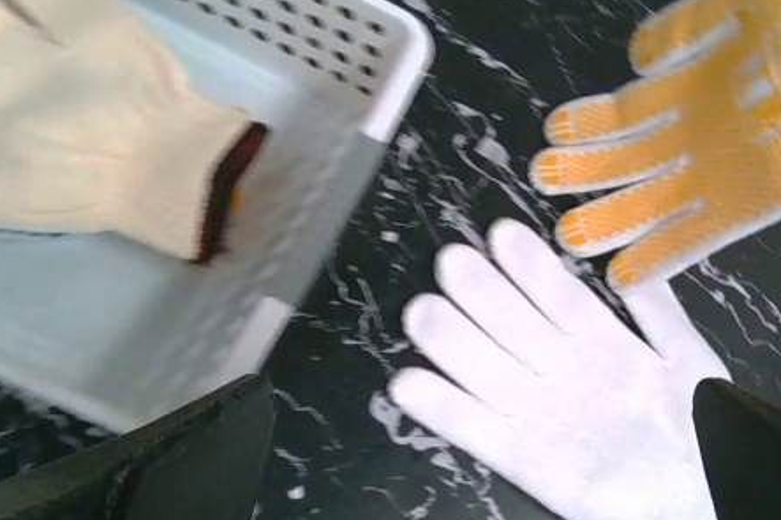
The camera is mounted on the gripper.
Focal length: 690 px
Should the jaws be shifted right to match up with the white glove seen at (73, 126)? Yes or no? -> no
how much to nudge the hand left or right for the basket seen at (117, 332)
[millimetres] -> 170 millimetres left
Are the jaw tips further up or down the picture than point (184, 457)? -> up
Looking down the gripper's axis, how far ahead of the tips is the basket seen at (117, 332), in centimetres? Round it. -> approx. 11 centimetres
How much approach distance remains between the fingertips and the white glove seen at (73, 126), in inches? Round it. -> approx. 7 inches
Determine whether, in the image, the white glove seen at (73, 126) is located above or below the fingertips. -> above
